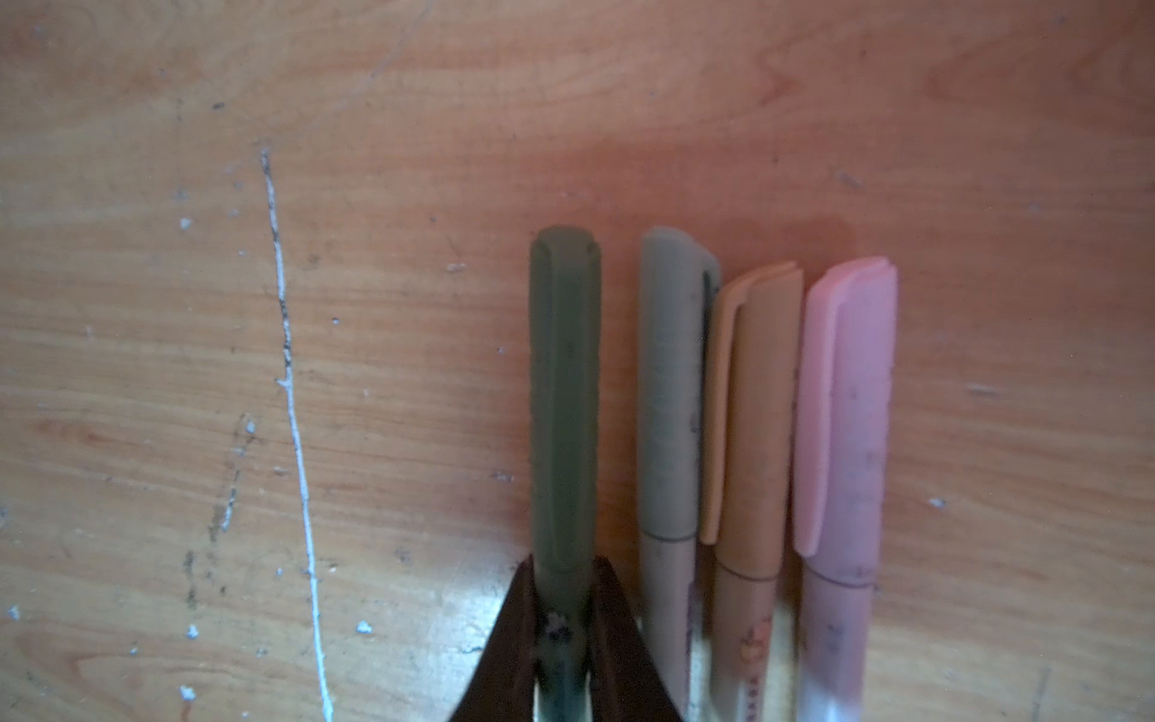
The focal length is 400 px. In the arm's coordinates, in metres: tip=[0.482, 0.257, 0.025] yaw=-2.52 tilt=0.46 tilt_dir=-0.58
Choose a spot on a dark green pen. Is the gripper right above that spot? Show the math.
Dark green pen: pixel (563, 624)
Going straight down, the gripper lands at: (560, 579)
Error right in the picture ≈ 0.004 m
Error up in the picture ≈ 0.002 m
Picture right, in the arm's axes = (cos(yaw), sin(yaw)) = (cos(-2.52), sin(-2.52)) = (-0.813, -0.582)
Picture up, in the arm's axes = (-sin(yaw), cos(yaw)) = (0.582, -0.813)
Move = error right × picture right + error up × picture up = 0.004 × (-0.813, -0.582) + 0.002 × (0.582, -0.813) = (-0.002, -0.004) m
Target = tip + move = (0.482, 0.257) + (-0.002, -0.004) = (0.480, 0.253) m
Distance to move = √((-0.002)² + (-0.004)²) = 0.004 m
Lined up (within 0.02 m)? 0.004 < 0.02, so yes
